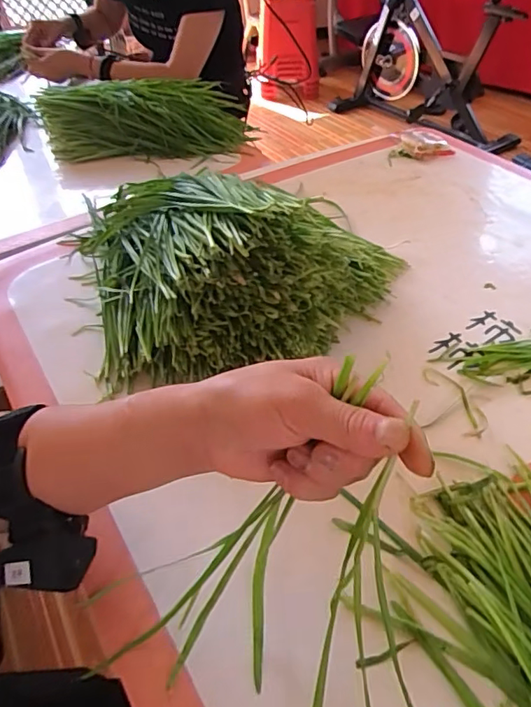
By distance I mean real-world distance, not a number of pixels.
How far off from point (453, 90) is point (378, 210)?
7.077 ft

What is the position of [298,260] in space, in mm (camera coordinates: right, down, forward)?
(30, -85, 458)

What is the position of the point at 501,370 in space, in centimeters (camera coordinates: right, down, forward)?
(22.8, 1.5, 49.1)

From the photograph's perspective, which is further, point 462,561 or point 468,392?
point 468,392

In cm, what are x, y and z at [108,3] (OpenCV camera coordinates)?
(-39.3, -87.7, 122.0)

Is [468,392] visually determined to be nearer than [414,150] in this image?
Yes

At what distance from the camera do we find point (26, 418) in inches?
13.87

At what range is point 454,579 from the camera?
1.182ft

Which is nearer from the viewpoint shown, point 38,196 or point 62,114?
point 62,114

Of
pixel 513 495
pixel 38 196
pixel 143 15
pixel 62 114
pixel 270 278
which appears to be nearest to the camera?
pixel 513 495

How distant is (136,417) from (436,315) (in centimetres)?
36.1

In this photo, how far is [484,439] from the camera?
17.38 inches

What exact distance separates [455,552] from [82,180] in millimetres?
781

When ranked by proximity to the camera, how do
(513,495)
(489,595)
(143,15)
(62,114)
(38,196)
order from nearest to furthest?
1. (489,595)
2. (513,495)
3. (62,114)
4. (38,196)
5. (143,15)

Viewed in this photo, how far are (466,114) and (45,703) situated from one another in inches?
109.24

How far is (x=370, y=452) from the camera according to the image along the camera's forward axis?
0.253m

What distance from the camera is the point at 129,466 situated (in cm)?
31.5

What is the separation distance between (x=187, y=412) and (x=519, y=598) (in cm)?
24.7

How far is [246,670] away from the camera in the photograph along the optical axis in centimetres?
34.3

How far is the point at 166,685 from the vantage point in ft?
1.117

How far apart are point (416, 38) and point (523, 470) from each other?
264.3 cm

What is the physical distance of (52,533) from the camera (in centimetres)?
33.9

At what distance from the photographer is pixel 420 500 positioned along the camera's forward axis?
0.408m
